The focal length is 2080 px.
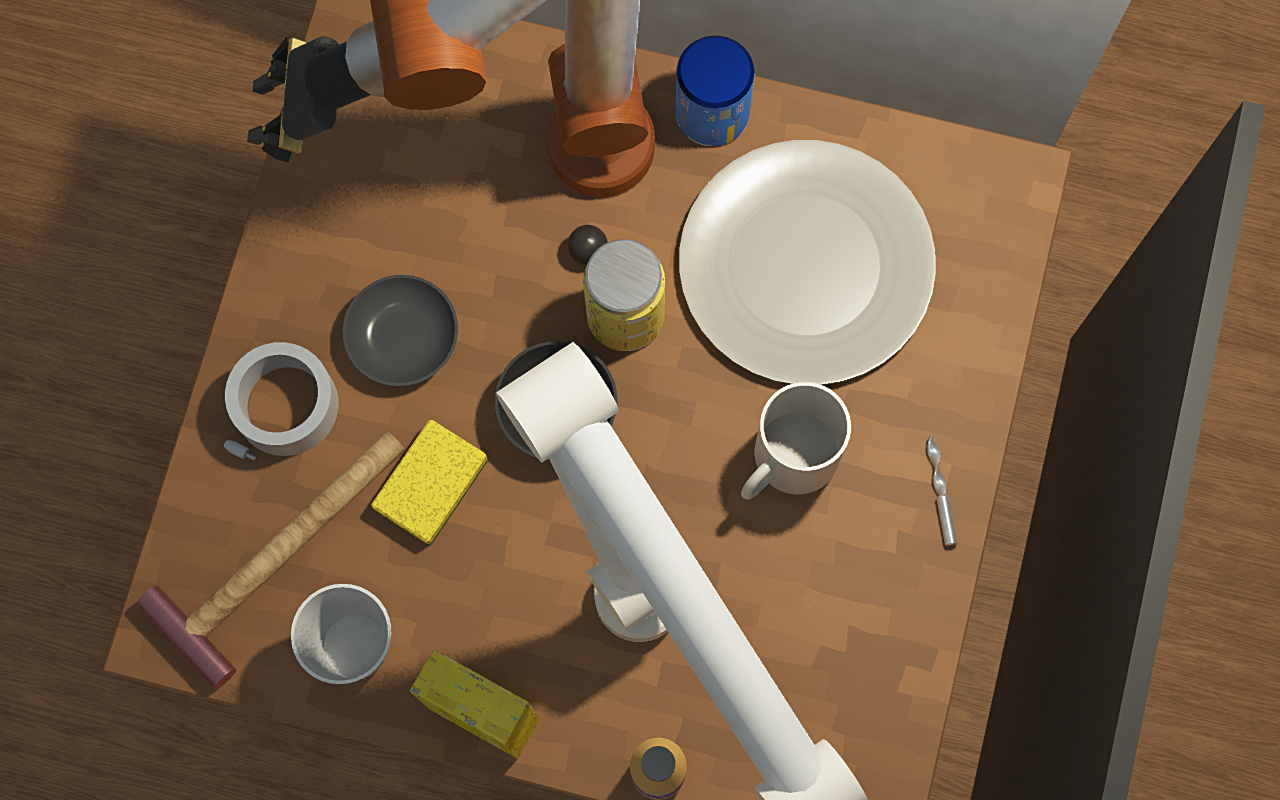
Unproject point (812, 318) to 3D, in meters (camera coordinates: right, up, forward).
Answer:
(0.168, 0.079, 2.025)

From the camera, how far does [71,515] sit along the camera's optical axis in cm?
263.1

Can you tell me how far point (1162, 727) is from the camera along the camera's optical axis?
255.8cm

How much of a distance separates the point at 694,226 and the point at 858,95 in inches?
16.68

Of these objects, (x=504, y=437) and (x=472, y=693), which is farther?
(x=504, y=437)

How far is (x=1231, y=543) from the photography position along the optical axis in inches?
102.83

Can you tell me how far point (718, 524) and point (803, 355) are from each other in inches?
7.24

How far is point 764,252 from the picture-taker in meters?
2.042

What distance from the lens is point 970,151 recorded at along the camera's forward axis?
2.069 meters

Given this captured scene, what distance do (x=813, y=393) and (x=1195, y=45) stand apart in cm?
112.9

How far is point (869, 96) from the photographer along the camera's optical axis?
2.363 meters

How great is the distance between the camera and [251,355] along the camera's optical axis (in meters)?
1.975

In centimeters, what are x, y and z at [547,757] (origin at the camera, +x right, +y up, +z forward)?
(-8.6, -33.2, 193.1)

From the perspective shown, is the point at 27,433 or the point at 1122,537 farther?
the point at 27,433

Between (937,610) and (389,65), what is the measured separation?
2.435 ft

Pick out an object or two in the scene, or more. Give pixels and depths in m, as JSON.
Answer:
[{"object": "sponge", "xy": [429, 482], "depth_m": 1.968}, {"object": "can", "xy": [714, 90], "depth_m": 1.969}]

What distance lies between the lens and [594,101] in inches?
73.77
